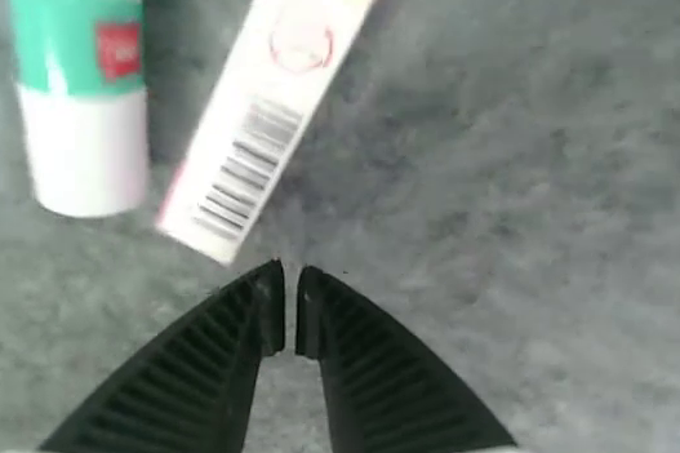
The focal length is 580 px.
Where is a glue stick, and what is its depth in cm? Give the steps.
Pixel: (76, 48)
Endpoints: (15, 51), (140, 44)
Apparent size = sqrt((140 - 15)^2 + (51 - 44)^2) = 125 px
Physical size: about 2.1 cm
Distance from the camera = focal length * physical size / apparent size = 580 * 2.1 / 125 = 9.7 cm
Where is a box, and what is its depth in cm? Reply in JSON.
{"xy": [272, 87], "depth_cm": 10.0}
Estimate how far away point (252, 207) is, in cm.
10.9
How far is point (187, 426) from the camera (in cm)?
8.8
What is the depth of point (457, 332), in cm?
13.7
